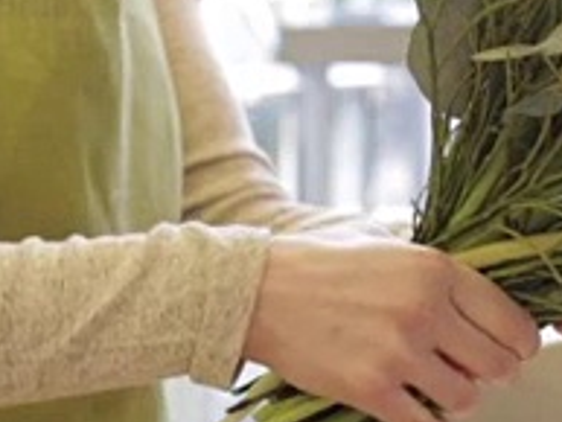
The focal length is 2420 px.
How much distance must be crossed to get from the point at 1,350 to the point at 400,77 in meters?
1.31

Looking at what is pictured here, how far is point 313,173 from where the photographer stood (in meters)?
2.42

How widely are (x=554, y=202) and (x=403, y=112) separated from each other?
1475mm

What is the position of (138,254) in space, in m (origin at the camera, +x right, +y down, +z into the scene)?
(-0.06, 0.02, 1.06)

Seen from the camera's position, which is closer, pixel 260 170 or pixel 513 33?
pixel 513 33

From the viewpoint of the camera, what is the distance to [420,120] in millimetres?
2396

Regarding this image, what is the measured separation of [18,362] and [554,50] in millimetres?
300

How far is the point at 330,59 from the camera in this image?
2250mm

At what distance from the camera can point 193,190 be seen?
55.0 inches

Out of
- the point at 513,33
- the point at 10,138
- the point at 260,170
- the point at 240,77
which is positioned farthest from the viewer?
the point at 240,77

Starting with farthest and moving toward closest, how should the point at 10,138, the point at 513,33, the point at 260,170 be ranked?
the point at 260,170 > the point at 10,138 > the point at 513,33

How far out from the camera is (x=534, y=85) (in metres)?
0.93

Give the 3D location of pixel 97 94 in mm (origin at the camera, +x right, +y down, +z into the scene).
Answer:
(-89, -57, 1196)

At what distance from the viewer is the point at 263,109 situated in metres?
2.34

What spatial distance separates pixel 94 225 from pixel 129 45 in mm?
134

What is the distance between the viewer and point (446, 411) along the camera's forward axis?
3.33 feet

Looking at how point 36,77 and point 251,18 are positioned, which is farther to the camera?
point 251,18

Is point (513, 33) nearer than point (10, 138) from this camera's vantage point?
Yes

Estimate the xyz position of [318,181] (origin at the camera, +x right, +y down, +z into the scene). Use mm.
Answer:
(38, -29, 2429)

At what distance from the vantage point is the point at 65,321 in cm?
106

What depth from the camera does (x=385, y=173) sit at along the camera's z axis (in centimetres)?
242

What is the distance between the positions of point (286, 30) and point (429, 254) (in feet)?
4.18

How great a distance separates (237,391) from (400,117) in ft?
4.50
